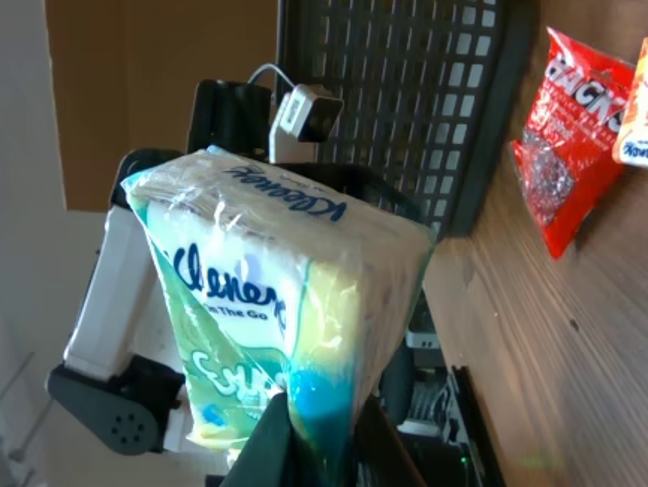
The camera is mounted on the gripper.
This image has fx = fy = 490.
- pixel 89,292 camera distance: 476 mm
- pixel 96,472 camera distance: 3143 mm
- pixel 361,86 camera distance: 551 mm
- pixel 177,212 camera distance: 106 mm
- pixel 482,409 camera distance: 588 mm
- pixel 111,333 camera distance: 482 mm
